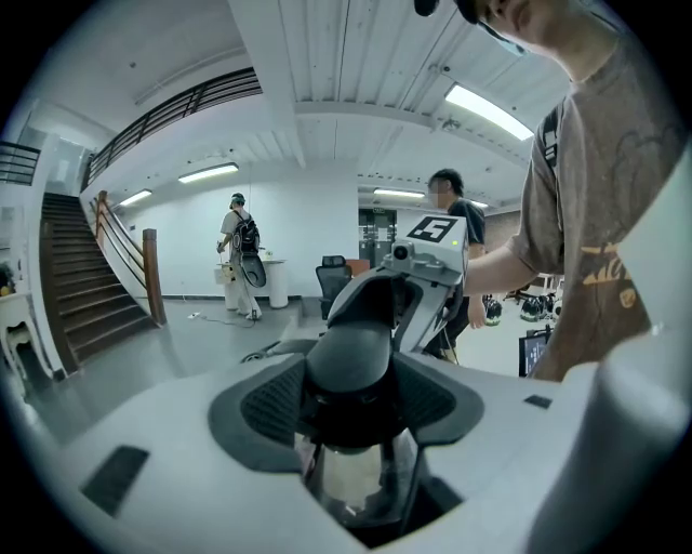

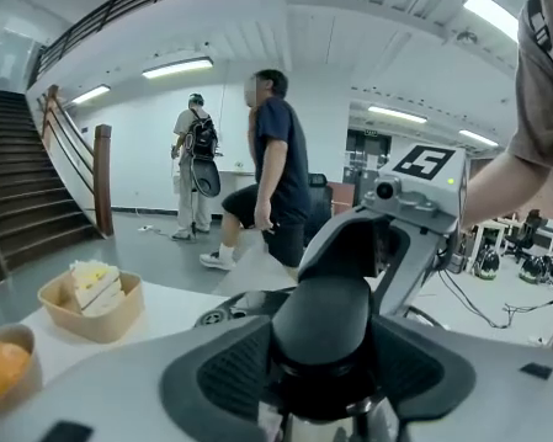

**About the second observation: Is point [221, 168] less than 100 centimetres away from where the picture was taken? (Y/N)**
N.

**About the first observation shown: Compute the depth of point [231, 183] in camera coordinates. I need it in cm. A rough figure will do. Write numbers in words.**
Two hundred forty-five centimetres.

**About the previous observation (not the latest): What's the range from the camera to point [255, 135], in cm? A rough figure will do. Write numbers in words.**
One hundred seventy-five centimetres.

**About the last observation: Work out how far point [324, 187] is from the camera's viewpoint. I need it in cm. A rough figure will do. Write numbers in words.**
Two hundred seventeen centimetres.

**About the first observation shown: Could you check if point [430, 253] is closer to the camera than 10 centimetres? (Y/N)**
N.

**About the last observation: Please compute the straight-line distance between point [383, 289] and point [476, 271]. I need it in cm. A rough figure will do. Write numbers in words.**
Two hundred ninety-one centimetres.

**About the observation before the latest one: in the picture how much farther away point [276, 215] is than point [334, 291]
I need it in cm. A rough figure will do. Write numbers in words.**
Forty-six centimetres.

